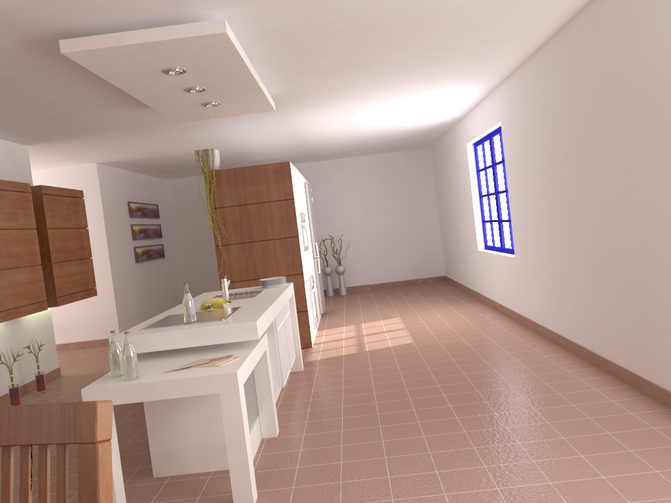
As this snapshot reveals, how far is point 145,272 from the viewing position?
30.5ft

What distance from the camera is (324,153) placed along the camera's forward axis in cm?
979

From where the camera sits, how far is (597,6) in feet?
12.0

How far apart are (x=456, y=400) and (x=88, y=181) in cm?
610

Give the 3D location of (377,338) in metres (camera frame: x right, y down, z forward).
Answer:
(0.46, 0.94, 6.27)

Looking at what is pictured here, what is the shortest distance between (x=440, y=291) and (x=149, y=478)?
6.84 m

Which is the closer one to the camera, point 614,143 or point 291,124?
point 614,143

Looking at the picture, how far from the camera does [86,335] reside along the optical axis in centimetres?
800

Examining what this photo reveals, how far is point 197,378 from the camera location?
2.70 meters

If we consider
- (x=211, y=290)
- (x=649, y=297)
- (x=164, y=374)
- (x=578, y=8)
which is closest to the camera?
(x=164, y=374)

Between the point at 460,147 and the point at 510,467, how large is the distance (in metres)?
6.03

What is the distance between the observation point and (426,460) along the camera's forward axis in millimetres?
3018

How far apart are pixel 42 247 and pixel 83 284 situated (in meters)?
0.74

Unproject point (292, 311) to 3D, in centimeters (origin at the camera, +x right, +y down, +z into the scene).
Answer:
(-39, 54, 522)

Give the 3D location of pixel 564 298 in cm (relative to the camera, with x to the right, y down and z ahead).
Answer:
(190, 39, 483)

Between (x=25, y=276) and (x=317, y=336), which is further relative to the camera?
(x=317, y=336)

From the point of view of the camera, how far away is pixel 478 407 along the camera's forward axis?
12.3 ft

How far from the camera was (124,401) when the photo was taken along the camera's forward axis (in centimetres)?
271

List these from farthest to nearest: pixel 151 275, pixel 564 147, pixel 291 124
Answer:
pixel 151 275
pixel 291 124
pixel 564 147

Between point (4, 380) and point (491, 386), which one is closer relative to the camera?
point (491, 386)

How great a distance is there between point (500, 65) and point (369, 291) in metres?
6.02

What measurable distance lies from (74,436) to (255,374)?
285 centimetres

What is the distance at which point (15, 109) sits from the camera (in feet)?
15.3
